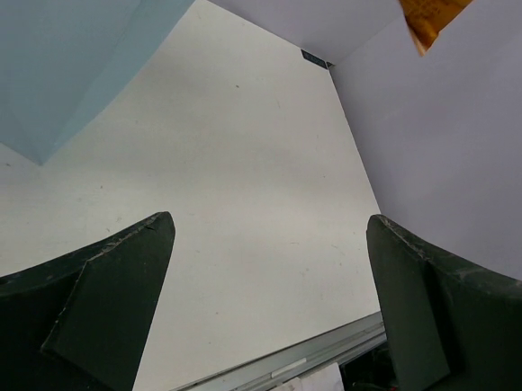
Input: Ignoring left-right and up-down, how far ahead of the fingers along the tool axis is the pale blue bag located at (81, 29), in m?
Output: 0.169 m
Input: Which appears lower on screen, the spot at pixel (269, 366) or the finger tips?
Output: the spot at pixel (269, 366)
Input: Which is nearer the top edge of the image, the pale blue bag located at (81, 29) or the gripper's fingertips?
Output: the pale blue bag located at (81, 29)
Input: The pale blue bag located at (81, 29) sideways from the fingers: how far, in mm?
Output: left by 144 mm
